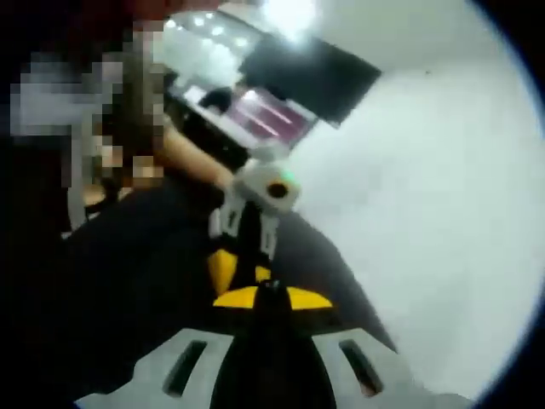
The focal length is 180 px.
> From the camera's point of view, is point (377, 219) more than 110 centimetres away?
no
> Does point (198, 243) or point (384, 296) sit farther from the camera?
point (384, 296)
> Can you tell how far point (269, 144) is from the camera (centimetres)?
22.2 centimetres
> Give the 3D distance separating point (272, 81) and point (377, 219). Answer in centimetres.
82.1 centimetres
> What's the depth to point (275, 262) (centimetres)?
32.2 centimetres
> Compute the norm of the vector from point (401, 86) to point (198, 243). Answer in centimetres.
173.4 centimetres
